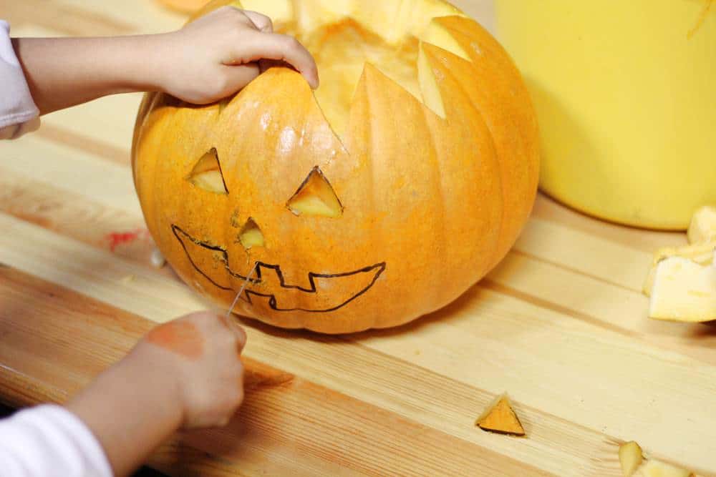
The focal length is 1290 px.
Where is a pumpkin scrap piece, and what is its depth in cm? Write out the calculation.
Location: (500, 418)
Edge pixels: (483, 413), (523, 428)
Apparent size = √((523 - 483)² + (428 - 413)²) = 43 px
True size ≈ 2.9 cm
Depth = focal length × true size / apparent size = 1290 × 2.9 / 43 = 87.0 cm
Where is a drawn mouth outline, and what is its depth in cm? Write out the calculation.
Location: (279, 274)
Edge pixels: (187, 257), (369, 289)
Apparent size = √((369 - 187)² + (289 - 257)²) = 185 px
True size ≈ 12.5 cm
Depth = focal length × true size / apparent size = 1290 × 12.5 / 185 = 87.2 cm
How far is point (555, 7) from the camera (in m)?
0.969
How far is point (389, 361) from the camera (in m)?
0.921
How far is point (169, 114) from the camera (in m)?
0.872
